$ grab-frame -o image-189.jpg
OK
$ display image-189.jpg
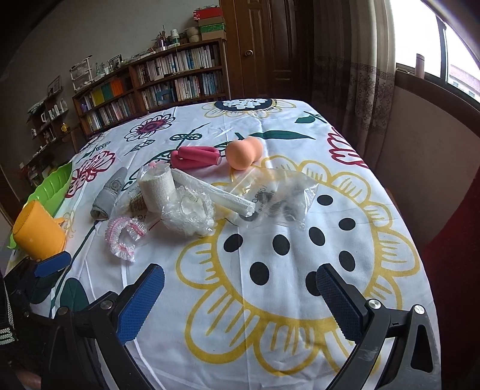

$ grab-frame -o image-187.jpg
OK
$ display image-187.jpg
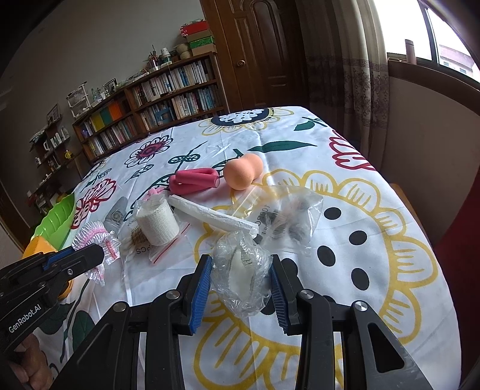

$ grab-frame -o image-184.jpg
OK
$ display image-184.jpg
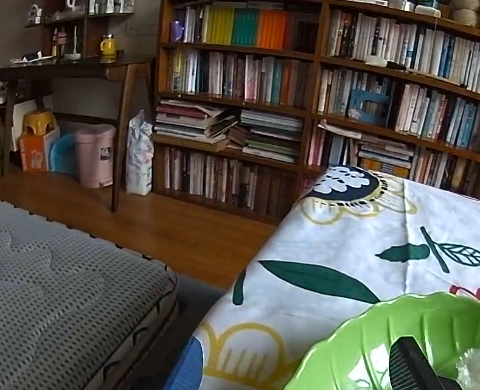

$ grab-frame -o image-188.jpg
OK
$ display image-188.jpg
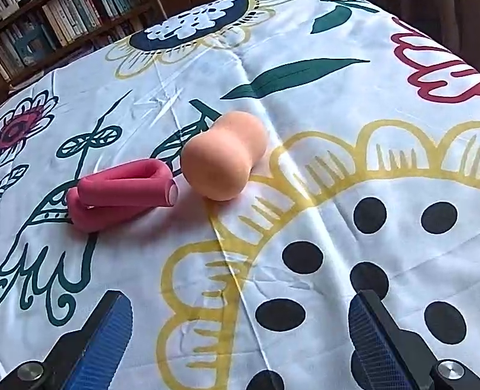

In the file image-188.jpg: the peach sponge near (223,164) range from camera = 0.186 m
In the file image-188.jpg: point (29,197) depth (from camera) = 0.273 m
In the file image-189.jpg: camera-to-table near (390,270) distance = 0.126 m
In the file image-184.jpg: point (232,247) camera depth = 1.640 m
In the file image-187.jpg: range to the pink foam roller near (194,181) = 0.229 m
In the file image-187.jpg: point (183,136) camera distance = 0.426 m
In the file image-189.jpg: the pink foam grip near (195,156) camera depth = 0.232 m
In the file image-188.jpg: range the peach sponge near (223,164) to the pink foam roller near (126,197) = 0.059 m
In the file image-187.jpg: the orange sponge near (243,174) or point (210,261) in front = point (210,261)
